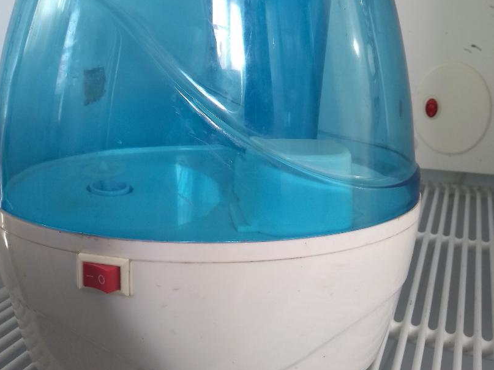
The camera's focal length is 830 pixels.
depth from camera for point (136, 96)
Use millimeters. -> 420 mm
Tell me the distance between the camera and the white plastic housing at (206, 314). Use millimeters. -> 395 mm
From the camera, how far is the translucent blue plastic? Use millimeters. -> 407 mm
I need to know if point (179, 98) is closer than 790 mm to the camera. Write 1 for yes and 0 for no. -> 1
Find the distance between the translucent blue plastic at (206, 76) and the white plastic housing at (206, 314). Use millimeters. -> 115 mm
